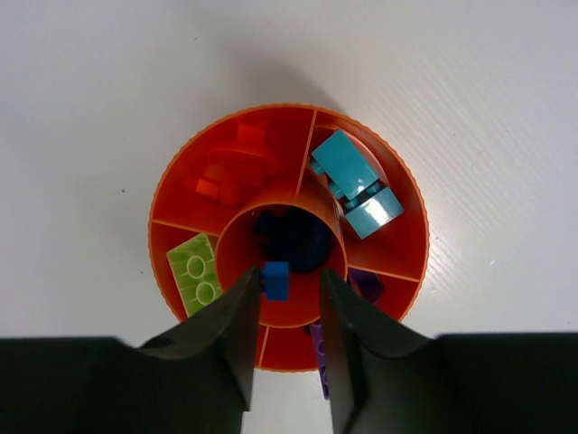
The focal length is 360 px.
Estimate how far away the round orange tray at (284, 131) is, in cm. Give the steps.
Actual size ≈ 14.2 cm
Edges: (150, 212), (425, 211)
Apparent size = √((425 − 150)² + (212 − 211)²) = 275 px
Depth = focal length × actual size ÷ apparent size = 360 × 14.2 ÷ 275 = 18.6 cm
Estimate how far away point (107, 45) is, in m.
0.26
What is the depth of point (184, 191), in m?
0.21
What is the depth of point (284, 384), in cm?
31.5
